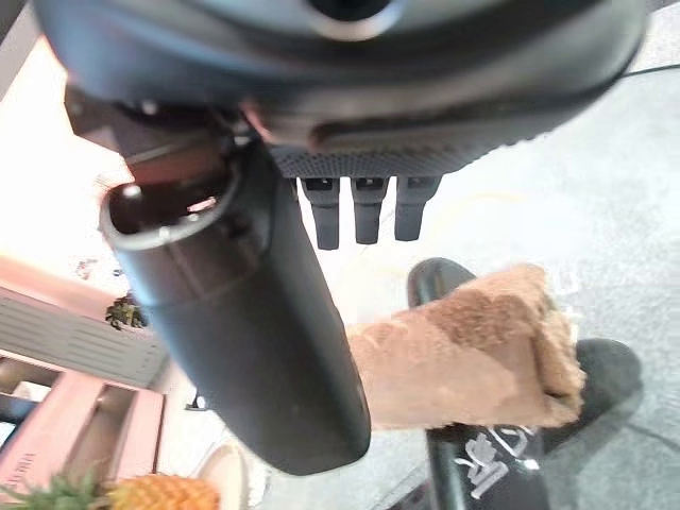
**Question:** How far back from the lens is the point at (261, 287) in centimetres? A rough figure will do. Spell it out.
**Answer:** Six centimetres

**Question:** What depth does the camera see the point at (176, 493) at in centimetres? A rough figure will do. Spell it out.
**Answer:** Thirty-eight centimetres

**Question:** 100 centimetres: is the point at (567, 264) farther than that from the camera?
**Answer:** Nope

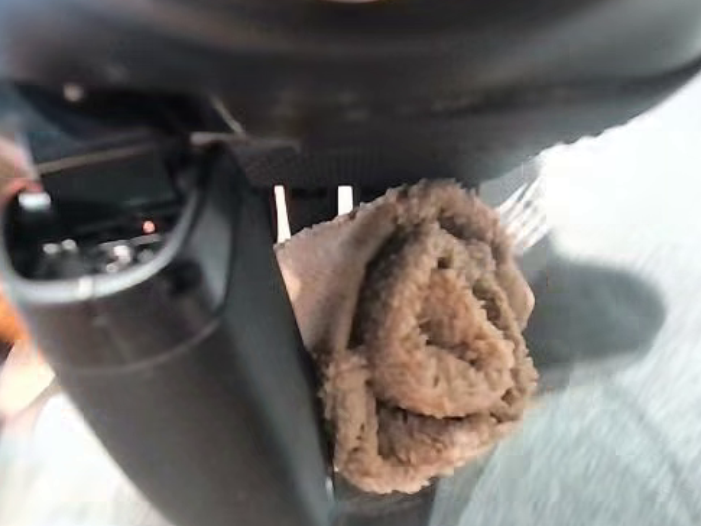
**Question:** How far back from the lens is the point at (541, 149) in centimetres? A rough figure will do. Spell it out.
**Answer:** Seven centimetres

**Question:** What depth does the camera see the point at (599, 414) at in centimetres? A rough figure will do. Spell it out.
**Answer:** Forty-four centimetres

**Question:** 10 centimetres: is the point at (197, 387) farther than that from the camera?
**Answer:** Nope

